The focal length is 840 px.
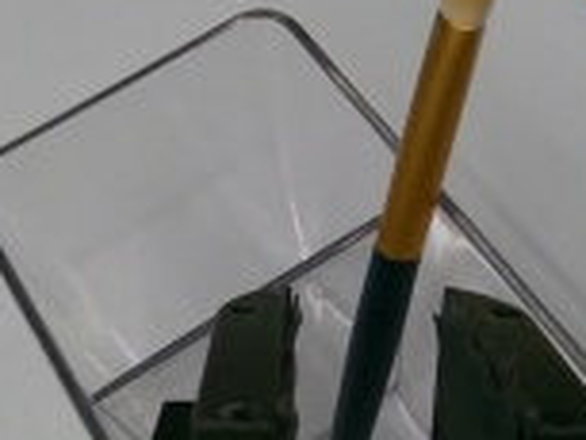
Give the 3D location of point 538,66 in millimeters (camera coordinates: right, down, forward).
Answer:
(75, -46, 261)

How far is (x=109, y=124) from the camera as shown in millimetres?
264

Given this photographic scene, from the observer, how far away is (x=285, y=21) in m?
0.277

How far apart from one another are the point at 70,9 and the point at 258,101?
0.078 m

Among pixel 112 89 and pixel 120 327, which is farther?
pixel 112 89

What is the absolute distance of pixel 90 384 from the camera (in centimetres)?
22.1

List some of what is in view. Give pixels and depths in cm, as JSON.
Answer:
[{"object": "box", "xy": [124, 97], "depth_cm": 26.8}, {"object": "brush", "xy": [423, 124], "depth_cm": 9.5}]

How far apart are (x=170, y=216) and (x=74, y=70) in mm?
66

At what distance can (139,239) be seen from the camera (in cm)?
24.3

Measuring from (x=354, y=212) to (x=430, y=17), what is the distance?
2.97 inches

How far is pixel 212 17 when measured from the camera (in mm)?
281

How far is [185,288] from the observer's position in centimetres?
23.3

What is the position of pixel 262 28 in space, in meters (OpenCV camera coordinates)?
(-0.010, -0.062, 0.277)

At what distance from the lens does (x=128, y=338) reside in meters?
0.227

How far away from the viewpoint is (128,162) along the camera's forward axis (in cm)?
25.6

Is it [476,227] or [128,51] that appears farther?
[128,51]

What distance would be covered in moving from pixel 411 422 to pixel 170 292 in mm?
76

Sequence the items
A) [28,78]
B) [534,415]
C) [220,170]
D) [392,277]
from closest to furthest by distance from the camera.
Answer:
1. [534,415]
2. [392,277]
3. [220,170]
4. [28,78]
